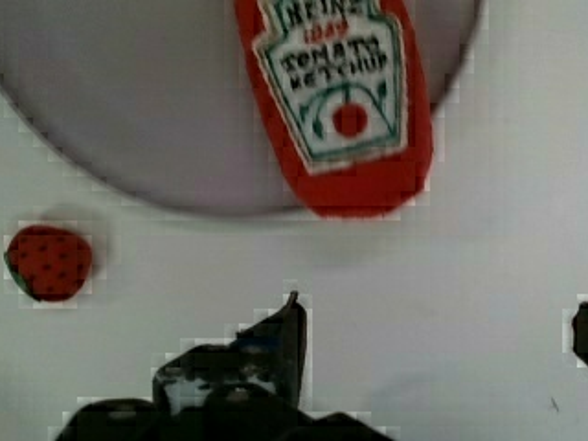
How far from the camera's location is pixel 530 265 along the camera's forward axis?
0.262 meters

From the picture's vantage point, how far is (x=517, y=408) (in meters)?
0.256

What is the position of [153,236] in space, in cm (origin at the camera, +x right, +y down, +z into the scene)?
(-6.8, 0.8, 28.0)

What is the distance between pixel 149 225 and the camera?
0.281 meters

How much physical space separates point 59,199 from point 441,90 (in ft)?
0.636

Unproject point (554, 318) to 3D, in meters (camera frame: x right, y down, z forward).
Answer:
(0.122, 0.046, 0.260)

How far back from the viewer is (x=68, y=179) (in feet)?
0.944

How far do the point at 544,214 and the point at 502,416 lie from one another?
9.6 cm

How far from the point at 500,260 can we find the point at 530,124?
0.221ft

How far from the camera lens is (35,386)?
28.4 centimetres

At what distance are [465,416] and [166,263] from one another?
6.19 inches

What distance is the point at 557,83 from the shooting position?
26.6 cm

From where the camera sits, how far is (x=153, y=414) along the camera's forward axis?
0.310ft

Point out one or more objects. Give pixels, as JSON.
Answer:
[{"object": "plate", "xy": [133, 101]}, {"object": "ketchup", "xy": [340, 101]}]

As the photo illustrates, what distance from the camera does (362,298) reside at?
0.876ft
